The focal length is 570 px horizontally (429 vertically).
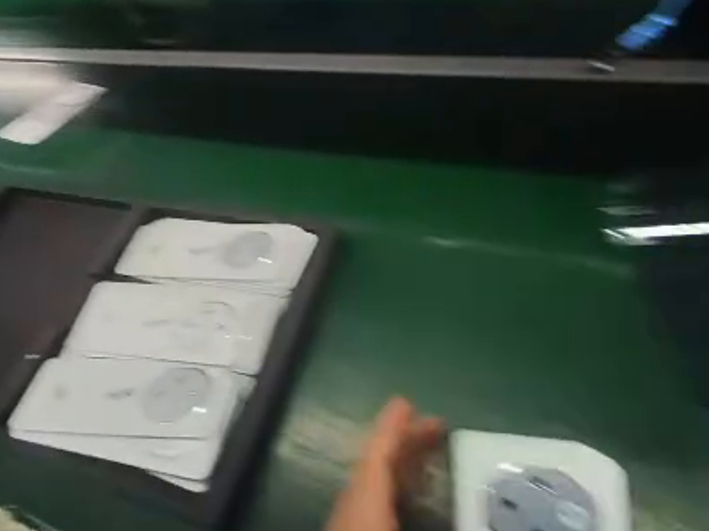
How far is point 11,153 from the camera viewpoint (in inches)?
27.55

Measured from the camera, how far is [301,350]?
48.8 centimetres

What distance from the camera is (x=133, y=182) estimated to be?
61.6 centimetres

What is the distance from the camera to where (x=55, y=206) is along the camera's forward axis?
23.59 inches

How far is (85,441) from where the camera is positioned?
0.458 metres

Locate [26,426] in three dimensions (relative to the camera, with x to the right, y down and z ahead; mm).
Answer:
(-259, 168, 465)

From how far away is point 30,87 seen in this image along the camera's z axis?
0.801 m

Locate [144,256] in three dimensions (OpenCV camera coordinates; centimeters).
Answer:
(-20.5, -0.8, 54.9)

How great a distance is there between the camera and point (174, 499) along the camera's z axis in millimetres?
444

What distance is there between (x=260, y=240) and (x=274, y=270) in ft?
0.141

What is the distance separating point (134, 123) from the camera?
0.710 metres

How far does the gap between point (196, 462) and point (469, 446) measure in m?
0.189

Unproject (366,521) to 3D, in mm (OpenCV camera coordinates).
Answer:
(0, 171, 364)

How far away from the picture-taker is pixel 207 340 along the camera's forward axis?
489 millimetres
